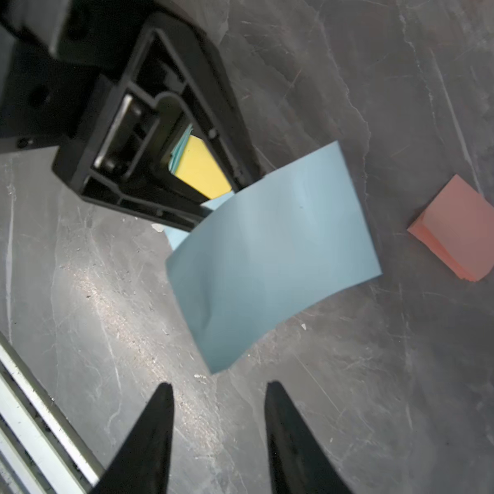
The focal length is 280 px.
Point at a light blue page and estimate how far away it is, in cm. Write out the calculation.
Position in the image: (280, 249)
Opposite edges: (235, 194), (305, 307)
Apparent size = √((305 − 235)² + (307 − 194)²) = 133 px
Physical size ≈ 4.9 cm
Depth = focal length × physical size ÷ apparent size = 280 × 4.9 ÷ 133 = 10.3 cm
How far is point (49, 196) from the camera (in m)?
0.307
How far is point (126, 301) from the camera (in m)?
0.288
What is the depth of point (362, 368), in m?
0.267
